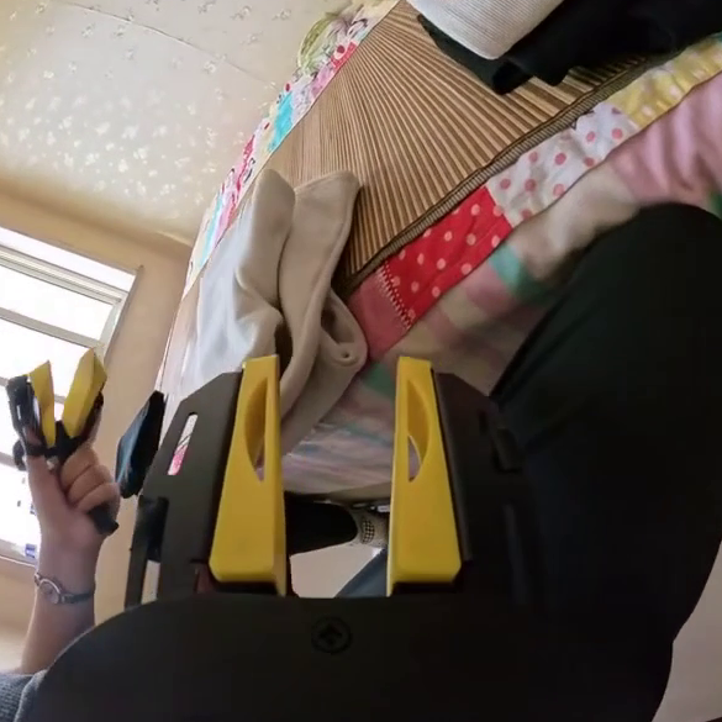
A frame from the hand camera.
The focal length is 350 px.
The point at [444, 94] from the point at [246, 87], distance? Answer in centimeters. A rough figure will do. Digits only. 154
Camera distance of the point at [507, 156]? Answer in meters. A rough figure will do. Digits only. 0.21
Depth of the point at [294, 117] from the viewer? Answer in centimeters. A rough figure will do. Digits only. 92
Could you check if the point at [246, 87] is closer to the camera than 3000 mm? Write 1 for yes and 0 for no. 1
